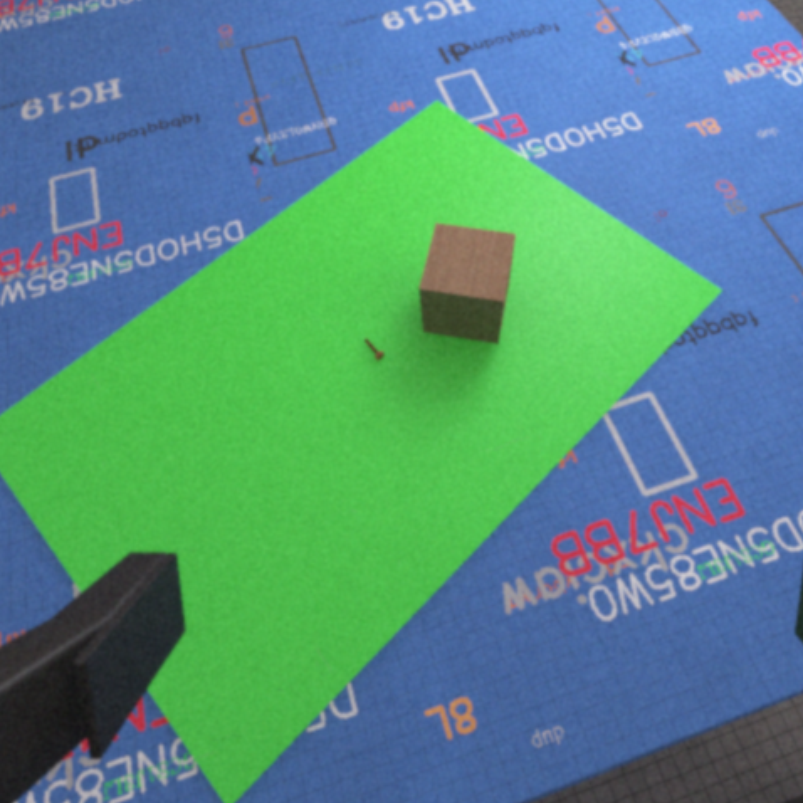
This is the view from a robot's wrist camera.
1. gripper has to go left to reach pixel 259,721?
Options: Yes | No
Yes
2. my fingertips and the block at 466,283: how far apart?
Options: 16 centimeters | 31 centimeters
31 centimeters
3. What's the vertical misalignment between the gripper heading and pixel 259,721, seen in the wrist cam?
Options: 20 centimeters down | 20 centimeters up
20 centimeters down
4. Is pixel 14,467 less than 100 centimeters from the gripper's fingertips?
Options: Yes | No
Yes
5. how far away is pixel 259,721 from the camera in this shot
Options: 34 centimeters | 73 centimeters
34 centimeters
